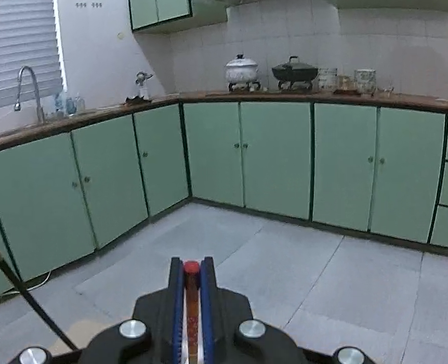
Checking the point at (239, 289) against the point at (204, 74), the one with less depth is the point at (239, 289).
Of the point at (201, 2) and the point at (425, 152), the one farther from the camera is the point at (201, 2).
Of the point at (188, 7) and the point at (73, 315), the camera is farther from the point at (188, 7).
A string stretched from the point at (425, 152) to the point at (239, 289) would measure 112 centimetres.
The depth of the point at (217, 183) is 219 centimetres.
